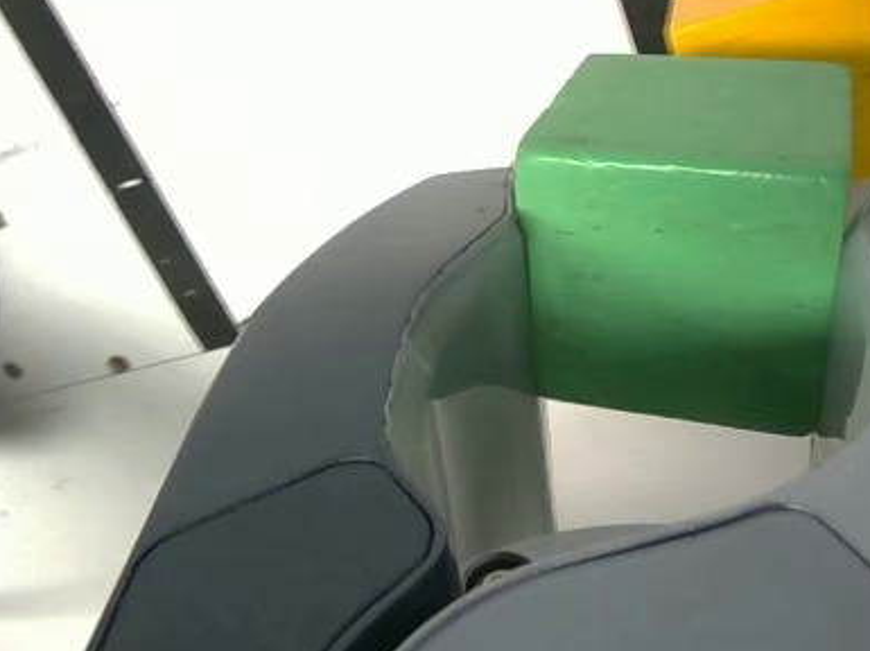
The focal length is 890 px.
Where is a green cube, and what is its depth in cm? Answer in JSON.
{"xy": [685, 240], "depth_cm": 10.3}
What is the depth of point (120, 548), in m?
0.395
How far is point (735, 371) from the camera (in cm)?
10.9
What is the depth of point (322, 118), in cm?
28.1
